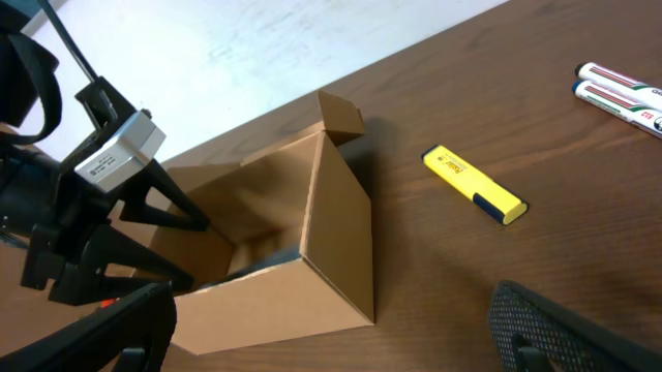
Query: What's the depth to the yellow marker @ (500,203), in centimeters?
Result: Roughly 25.2 centimeters from the viewpoint.
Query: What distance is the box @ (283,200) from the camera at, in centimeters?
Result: Roughly 36.0 centimeters.
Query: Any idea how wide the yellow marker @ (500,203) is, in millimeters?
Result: 24 millimeters wide.
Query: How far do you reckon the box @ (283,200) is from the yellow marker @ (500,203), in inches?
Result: Around 8.2 inches.
